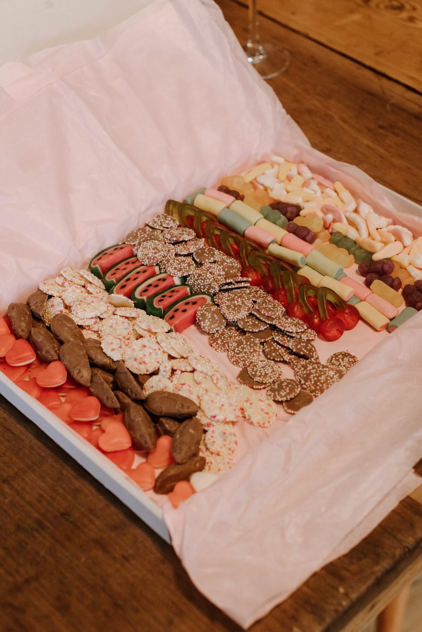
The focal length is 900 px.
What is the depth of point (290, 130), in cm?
86.9
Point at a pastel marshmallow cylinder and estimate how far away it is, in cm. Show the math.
Location: (323, 264)
Edges: (307, 255), (339, 273)
Size in pixels = √((339 - 307)² + (273 - 255)²) = 37 px
True size ≈ 3.1 cm
Distance = focal length × true size / size in pixels = 900 × 3.1 / 37 = 75.4 cm
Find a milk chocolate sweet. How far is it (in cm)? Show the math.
Location: (170, 405)
Edges: (145, 400), (198, 410)
Size in pixels = √((198 - 145)² + (410 - 400)²) = 54 px
True size ≈ 3.8 cm
Distance = focal length × true size / size in pixels = 900 × 3.8 / 54 = 63.3 cm
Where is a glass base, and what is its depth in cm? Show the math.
Location: (267, 58)
Edges: (243, 47), (286, 67)
Size in pixels = √((286 - 243)² + (67 - 47)²) = 47 px
True size ≈ 5.4 cm
Distance = focal length × true size / size in pixels = 900 × 5.4 / 47 = 103.4 cm
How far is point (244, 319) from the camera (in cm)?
70.9
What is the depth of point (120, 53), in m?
0.786
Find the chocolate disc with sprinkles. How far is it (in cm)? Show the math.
Location: (316, 378)
Edges: (298, 380), (336, 376)
Size in pixels = √((336 - 298)² + (380 - 376)²) = 38 px
True size ≈ 2.8 cm
Distance = focal length × true size / size in pixels = 900 × 2.8 / 38 = 66.3 cm
